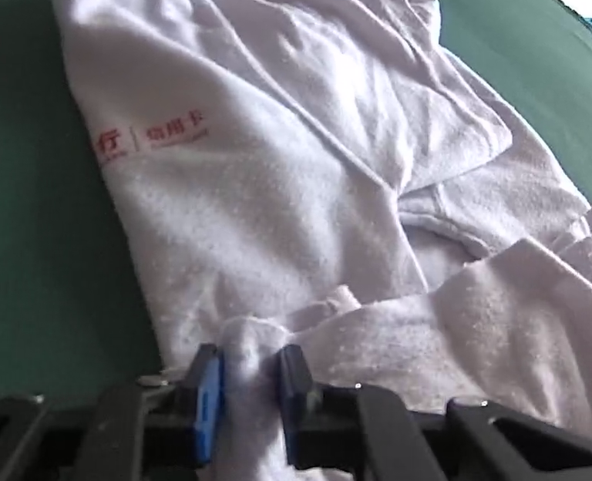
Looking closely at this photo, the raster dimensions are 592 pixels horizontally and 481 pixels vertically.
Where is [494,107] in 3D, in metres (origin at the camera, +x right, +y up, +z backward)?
(0.116, 0.076, -0.315)

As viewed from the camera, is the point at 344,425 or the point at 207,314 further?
the point at 207,314

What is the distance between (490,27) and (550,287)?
0.314 m

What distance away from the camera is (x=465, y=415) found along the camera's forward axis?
9.0cm

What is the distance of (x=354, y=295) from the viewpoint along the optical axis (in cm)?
19.2

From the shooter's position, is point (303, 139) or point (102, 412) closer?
point (102, 412)

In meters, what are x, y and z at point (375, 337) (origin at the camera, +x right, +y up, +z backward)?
(0.024, -0.029, -0.170)

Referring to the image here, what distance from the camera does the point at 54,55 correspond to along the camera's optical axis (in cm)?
26.2

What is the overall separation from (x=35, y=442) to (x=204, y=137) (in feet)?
0.514

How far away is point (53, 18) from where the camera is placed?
0.282m

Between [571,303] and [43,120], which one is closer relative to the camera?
[571,303]

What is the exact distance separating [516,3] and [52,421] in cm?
55.5

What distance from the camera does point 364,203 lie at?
0.723 ft

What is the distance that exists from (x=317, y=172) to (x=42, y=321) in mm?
115

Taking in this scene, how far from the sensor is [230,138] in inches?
8.47

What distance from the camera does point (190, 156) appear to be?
0.686 ft

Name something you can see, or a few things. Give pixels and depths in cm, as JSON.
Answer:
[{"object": "white shirt", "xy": [284, 108], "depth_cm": 24.4}]

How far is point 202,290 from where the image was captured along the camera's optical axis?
0.590 ft
